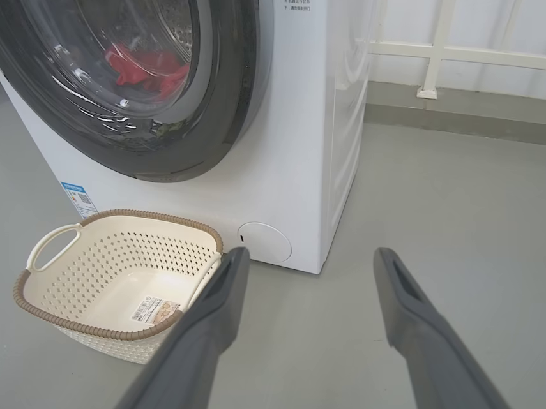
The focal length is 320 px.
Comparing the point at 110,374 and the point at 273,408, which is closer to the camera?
the point at 273,408

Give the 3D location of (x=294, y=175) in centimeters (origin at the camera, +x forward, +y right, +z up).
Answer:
(44.3, 3.2, 4.0)

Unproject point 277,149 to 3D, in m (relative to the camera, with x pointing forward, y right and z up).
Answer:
(0.428, 0.007, 0.074)

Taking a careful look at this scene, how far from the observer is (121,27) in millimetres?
509

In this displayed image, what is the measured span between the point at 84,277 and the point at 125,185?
0.177 metres

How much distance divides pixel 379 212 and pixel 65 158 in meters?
0.659

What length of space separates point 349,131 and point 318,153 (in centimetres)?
20.0

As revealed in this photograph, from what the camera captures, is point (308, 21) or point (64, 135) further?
point (64, 135)

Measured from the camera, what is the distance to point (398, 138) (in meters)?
0.998

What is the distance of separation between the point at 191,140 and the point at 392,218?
485 millimetres

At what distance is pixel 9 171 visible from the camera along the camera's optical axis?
1.012 m

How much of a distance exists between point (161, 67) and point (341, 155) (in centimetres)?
32.0

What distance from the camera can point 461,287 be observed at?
1.762 ft

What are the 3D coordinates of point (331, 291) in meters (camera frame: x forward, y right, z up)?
(0.561, 0.107, -0.160)

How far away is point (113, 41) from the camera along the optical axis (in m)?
0.521

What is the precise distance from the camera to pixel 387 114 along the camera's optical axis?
1.034 meters

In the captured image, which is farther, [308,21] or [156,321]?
[156,321]

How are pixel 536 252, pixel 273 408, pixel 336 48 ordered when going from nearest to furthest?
1. pixel 336 48
2. pixel 273 408
3. pixel 536 252

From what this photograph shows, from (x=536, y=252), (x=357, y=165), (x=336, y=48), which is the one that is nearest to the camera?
(x=336, y=48)

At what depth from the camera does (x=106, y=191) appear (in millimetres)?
638

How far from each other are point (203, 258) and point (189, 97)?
0.288 meters

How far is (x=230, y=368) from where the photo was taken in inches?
18.59

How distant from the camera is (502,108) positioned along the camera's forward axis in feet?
3.164
